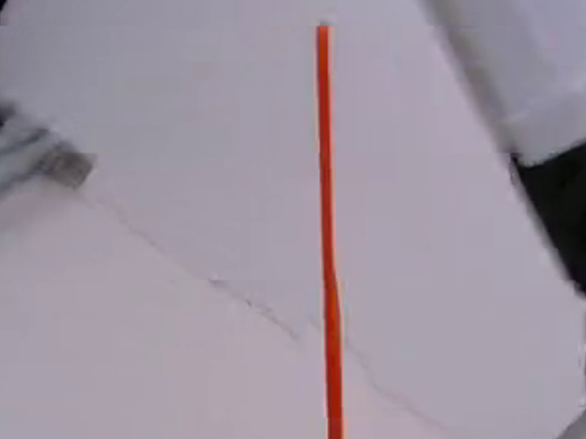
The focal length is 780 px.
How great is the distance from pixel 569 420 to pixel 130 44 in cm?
64.5

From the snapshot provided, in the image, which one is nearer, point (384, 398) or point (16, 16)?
point (16, 16)

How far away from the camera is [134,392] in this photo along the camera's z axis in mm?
636

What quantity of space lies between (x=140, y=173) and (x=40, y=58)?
15.5cm

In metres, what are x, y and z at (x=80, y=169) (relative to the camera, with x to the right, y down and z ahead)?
(-0.227, -0.053, 0.850)

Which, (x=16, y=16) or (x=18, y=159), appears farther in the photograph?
(x=16, y=16)

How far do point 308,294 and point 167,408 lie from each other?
26.8cm

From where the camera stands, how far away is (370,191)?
2.725 ft

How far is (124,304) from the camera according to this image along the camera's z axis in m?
0.73

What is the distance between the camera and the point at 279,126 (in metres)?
0.82

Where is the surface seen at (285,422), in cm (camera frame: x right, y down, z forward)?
(-0.7, 18.9, 72.6)

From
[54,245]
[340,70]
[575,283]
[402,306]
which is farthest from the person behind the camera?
[402,306]

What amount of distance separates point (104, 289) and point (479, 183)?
15.53 inches

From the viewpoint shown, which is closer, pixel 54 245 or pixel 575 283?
pixel 575 283

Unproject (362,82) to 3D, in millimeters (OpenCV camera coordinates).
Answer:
(72, -140, 796)

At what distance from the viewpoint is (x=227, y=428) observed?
0.67m

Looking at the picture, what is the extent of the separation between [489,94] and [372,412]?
0.65 meters

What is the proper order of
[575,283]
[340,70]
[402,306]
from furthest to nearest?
[402,306] > [340,70] > [575,283]

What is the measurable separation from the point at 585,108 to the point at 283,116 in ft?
1.95

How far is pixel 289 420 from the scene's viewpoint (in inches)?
28.89

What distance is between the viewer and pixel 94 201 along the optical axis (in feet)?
2.82

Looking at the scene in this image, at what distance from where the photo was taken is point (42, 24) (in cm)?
81.3

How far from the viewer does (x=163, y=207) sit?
857 millimetres
